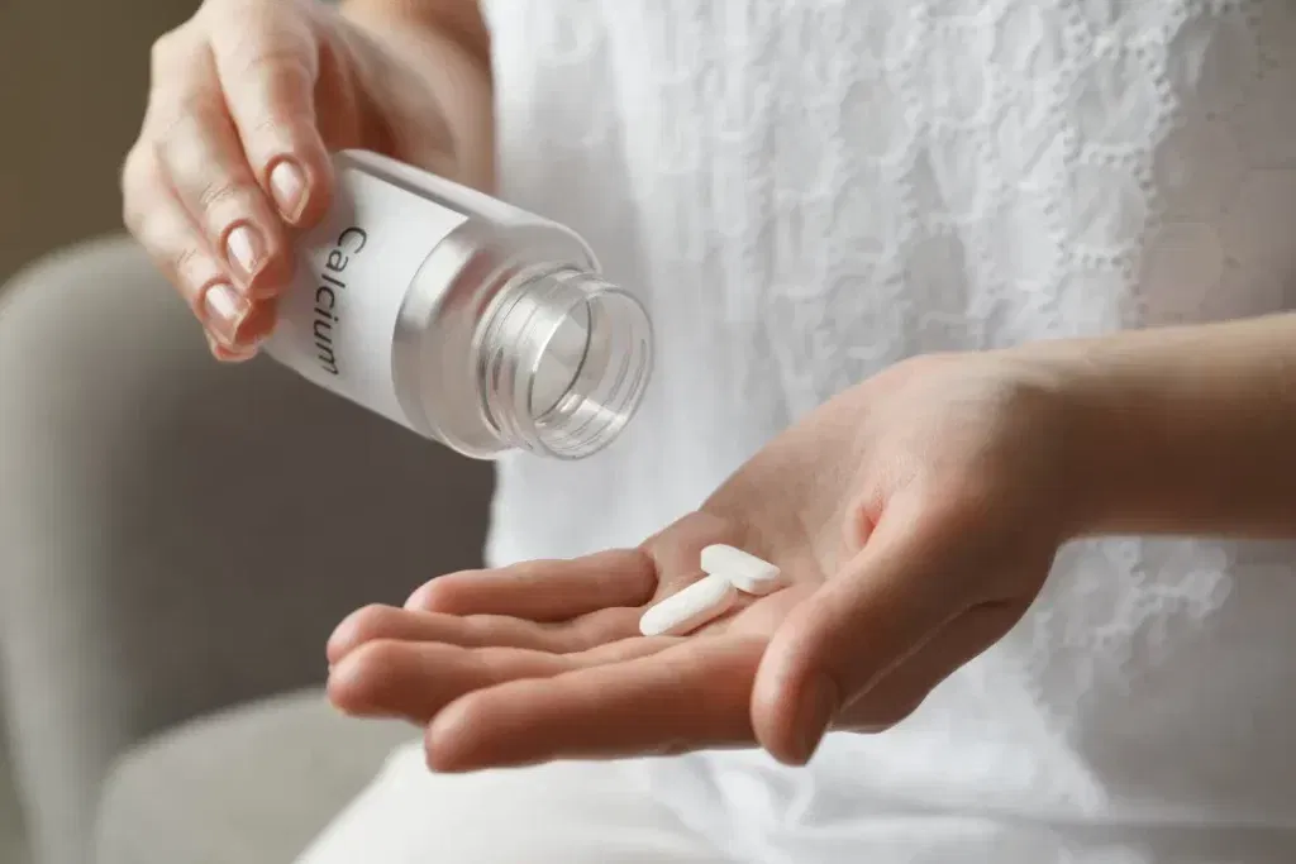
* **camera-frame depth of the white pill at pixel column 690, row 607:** 40.6 centimetres.
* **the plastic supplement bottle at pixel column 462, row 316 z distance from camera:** 44.7 centimetres.
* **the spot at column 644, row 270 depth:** 52.6 centimetres.
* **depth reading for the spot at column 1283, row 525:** 43.0 centimetres.
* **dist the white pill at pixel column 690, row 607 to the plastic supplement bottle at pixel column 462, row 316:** 8.6 centimetres.
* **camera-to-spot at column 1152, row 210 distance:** 44.9 centimetres.
